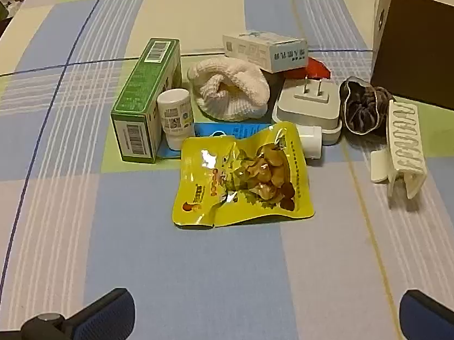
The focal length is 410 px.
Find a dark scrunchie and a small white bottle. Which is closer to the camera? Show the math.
Dark scrunchie: at (365, 103), depth ≈ 35.4 cm
Small white bottle: at (176, 112), depth ≈ 31.6 cm
Comparison: 31.6 < 35.4
Closer to the camera: small white bottle
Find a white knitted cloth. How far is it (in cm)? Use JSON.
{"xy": [231, 90], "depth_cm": 35.9}
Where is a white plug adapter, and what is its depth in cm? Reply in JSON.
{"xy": [309, 106], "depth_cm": 35.5}
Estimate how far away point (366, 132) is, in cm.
34.7
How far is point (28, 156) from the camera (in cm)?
33.8
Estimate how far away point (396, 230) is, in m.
0.31
